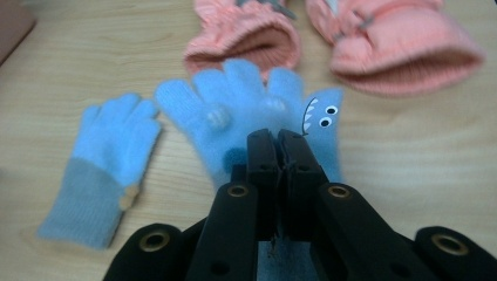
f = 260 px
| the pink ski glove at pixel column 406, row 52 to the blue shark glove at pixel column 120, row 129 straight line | 22 cm |
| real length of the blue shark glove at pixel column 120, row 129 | 13 cm |
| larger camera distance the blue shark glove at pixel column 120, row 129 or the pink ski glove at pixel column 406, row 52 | the blue shark glove |
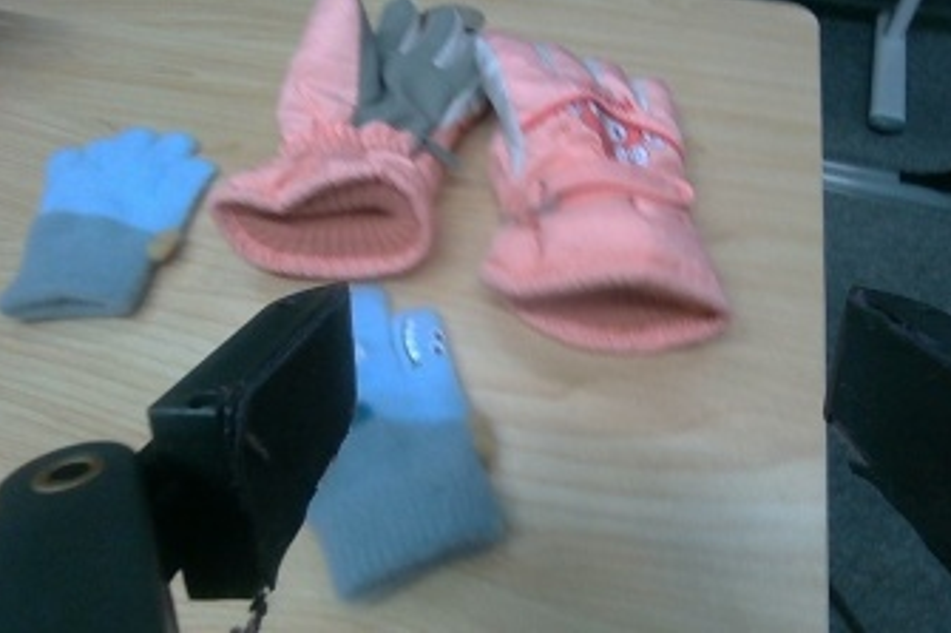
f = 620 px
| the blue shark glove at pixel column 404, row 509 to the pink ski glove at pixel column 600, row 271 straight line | 10 cm |
